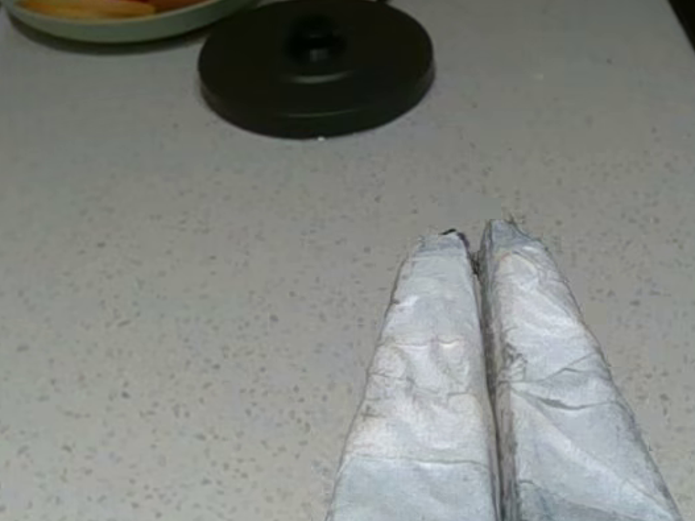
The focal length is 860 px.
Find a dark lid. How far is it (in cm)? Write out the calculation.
Position in the image: (317, 60)
Edges: (200, 76), (431, 57)
Apparent size = √((431 − 200)² + (76 − 57)²) = 232 px
Physical size ≈ 13.4 cm
Depth = focal length × physical size ÷ apparent size = 860 × 13.4 ÷ 232 = 49.7 cm
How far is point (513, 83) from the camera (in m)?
0.501
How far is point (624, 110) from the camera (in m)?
0.481
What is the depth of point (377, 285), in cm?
38.6
